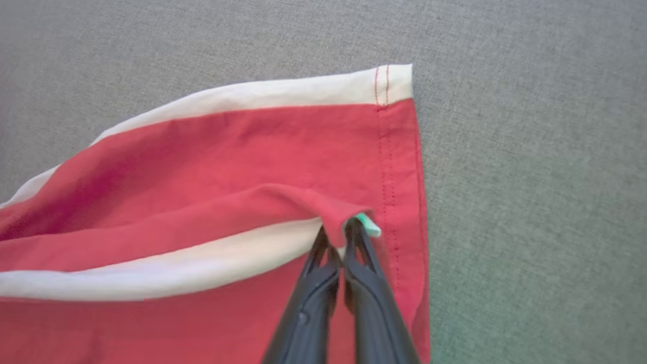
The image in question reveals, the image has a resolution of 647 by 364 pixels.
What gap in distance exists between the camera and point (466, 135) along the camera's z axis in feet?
0.550

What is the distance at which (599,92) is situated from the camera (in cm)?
15.2

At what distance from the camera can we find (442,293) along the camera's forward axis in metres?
0.150

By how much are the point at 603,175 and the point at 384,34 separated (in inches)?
5.97

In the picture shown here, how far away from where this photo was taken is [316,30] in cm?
20.8

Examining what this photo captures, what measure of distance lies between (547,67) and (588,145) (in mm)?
51

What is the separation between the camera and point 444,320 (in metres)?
0.146

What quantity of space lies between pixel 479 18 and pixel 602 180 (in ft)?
0.392

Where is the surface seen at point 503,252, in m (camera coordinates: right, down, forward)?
(0.092, 0.036, 0.145)

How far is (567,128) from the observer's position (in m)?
0.151

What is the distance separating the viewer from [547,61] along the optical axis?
0.165 metres

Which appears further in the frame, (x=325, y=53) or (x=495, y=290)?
(x=325, y=53)

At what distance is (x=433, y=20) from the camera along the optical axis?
7.72 inches

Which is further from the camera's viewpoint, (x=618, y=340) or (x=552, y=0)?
(x=552, y=0)

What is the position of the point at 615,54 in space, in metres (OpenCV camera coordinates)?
(0.161, -0.071, 0.155)

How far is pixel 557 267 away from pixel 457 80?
116 mm

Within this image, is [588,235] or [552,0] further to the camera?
[552,0]

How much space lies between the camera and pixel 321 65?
20.6 centimetres

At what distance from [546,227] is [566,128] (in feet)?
0.180

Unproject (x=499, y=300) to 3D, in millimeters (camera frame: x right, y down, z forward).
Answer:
(88, 59, 140)

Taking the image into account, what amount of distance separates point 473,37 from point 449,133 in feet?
0.218
